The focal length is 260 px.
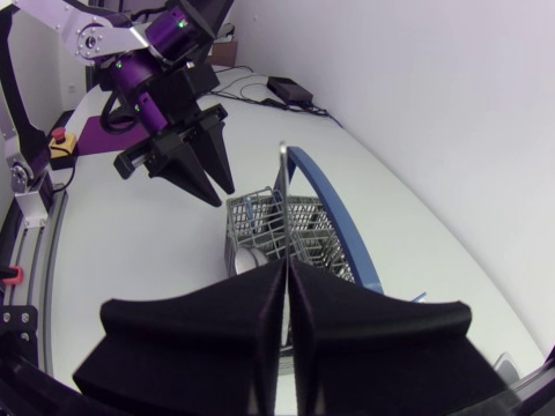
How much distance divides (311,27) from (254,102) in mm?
509

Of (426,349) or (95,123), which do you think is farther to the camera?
(95,123)

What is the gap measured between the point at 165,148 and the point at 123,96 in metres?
0.092

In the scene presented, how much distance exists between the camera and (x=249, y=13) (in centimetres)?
165.7

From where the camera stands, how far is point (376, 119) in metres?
0.804

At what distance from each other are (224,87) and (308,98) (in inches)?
14.58

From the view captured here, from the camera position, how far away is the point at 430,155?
2.104 feet

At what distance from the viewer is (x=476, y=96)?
0.470m

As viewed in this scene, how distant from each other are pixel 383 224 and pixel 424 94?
1.334ft

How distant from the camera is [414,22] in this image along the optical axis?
0.563 m

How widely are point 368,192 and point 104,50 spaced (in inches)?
25.03

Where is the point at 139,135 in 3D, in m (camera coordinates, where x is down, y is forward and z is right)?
(-0.196, 0.641, -0.387)

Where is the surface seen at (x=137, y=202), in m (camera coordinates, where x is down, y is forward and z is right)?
(-0.007, 0.467, -0.278)

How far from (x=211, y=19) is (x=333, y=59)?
515 millimetres

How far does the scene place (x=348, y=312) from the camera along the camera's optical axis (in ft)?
0.156

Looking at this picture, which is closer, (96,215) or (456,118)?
(96,215)

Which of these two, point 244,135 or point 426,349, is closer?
point 426,349

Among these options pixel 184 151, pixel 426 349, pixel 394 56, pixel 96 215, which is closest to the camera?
pixel 426 349

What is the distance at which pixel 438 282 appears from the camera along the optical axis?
46.0cm

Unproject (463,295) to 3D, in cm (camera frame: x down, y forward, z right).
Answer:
(19.5, 44.0, 39.5)

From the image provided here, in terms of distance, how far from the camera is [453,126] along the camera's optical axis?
0.555 metres

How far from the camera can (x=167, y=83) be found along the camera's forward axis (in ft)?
0.711

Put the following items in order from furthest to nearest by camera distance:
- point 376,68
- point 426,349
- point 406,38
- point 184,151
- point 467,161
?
1. point 376,68
2. point 406,38
3. point 467,161
4. point 184,151
5. point 426,349
